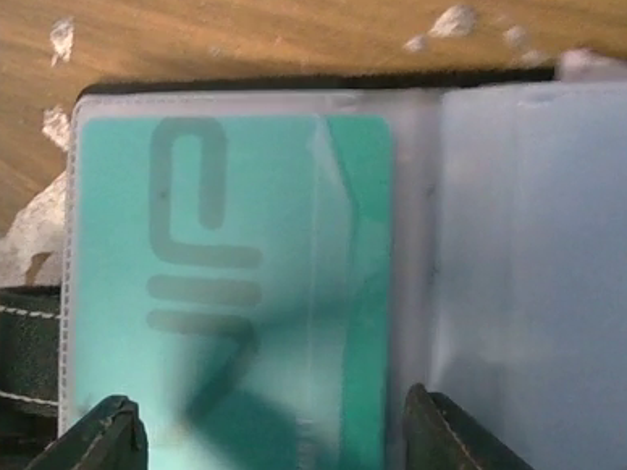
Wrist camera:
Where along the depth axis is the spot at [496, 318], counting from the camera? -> About 9.3 centimeters
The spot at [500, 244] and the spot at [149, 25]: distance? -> About 8.0 centimeters
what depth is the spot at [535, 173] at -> About 9.1 centimeters
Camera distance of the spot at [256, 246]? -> About 10.1 centimeters
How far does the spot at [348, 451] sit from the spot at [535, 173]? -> About 5.0 centimeters
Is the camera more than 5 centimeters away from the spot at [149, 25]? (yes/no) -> Yes
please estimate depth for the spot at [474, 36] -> About 10.1 centimeters
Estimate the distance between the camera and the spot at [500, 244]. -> About 9.3 centimeters
